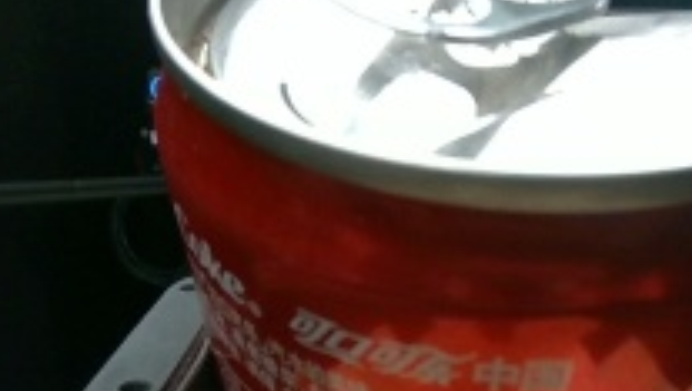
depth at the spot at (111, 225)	1.6 m
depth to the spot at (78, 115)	1.5 m
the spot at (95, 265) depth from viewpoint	1.6 m
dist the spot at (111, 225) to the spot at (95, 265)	0.1 m
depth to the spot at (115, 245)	1.6 m
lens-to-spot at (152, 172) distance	1.6 m
